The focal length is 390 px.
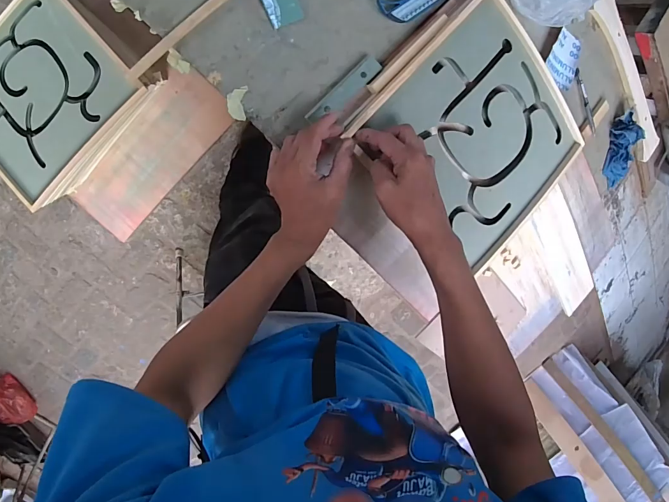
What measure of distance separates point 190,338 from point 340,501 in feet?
0.714

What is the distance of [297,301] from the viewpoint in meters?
0.528

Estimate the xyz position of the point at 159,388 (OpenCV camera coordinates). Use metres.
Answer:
(-0.163, 0.138, 0.337)

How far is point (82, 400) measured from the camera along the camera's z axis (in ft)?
0.816

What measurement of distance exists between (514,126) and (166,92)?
646 mm

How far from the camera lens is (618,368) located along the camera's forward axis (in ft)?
6.876

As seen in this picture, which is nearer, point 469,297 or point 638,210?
point 469,297

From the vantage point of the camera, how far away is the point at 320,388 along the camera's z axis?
360 mm

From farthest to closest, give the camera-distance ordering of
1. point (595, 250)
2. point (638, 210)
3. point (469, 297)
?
point (638, 210), point (595, 250), point (469, 297)

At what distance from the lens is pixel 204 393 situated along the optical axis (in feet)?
1.203

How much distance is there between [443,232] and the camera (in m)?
0.382

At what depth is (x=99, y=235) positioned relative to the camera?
1.126m

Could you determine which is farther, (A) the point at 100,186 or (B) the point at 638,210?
(B) the point at 638,210

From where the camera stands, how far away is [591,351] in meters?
2.052

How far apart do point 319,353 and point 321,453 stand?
127mm

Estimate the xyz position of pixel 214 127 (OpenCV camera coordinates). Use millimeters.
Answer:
(-246, -258, 763)

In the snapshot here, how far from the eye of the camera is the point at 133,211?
76.9cm

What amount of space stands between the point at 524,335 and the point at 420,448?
1.646ft

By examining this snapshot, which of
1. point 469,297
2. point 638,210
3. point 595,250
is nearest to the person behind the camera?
point 469,297

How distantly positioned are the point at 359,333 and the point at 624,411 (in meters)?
2.083

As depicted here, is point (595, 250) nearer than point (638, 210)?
Yes

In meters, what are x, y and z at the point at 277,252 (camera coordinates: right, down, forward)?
(-0.059, 0.001, 0.407)

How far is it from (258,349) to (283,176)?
0.190 meters
